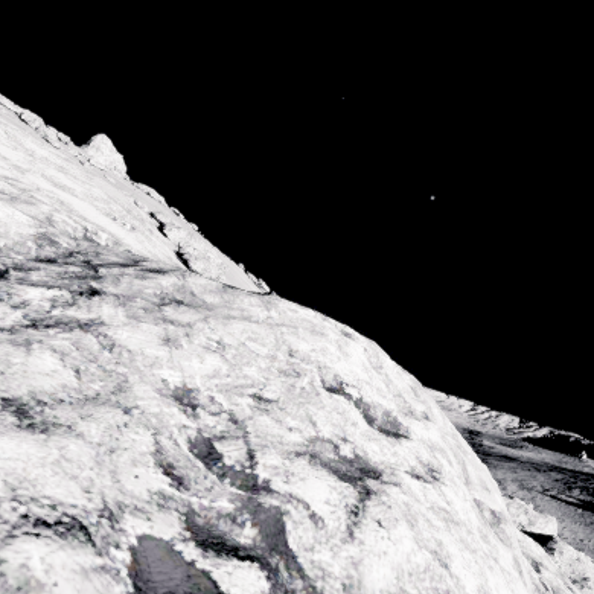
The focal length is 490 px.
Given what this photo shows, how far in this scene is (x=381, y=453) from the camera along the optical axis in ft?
17.7

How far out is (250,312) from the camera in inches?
246

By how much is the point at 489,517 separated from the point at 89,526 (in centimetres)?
570

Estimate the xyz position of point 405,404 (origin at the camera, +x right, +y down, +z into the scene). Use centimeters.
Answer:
(148, 150, 671)

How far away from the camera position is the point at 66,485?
283 centimetres

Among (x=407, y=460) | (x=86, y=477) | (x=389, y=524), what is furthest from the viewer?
(x=407, y=460)

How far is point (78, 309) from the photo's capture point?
15.7ft

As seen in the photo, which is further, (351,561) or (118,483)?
(351,561)

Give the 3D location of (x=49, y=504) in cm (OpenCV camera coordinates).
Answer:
(-139, 117, 260)

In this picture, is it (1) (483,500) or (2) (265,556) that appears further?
(1) (483,500)

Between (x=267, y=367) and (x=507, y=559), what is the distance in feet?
12.3

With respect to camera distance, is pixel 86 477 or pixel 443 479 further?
pixel 443 479

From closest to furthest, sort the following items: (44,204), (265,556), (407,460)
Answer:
(265,556)
(407,460)
(44,204)

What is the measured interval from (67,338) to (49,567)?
93.5 inches

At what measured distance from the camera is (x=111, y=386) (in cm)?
407

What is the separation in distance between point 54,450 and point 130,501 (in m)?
0.60

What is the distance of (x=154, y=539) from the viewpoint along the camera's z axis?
2975 mm

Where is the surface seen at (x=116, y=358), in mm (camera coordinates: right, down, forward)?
(-1664, 581, 4367)

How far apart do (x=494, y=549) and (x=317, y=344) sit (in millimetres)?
3108

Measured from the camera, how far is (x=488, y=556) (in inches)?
198

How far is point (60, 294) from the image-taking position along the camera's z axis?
16.1ft

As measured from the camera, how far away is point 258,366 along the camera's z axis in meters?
5.41

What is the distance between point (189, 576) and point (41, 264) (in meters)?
4.59
